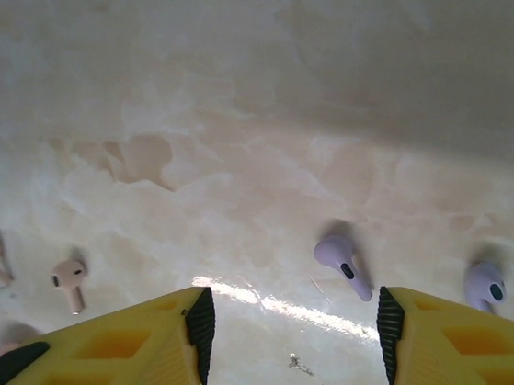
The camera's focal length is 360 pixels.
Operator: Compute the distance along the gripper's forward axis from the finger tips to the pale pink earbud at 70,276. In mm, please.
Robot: 79 millimetres in the pointing direction.
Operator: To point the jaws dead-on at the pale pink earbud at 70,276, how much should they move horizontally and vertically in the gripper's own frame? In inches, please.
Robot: The gripper should go 4.7 inches left and 2.4 inches down.
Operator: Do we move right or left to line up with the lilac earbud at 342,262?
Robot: Right, that's it.
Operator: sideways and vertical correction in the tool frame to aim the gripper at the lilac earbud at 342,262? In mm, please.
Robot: The alignment correction needed for the lilac earbud at 342,262 in gripper coordinates is 19 millimetres right and 26 millimetres down.
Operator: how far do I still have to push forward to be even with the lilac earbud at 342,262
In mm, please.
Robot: Around 47 millimetres to go.
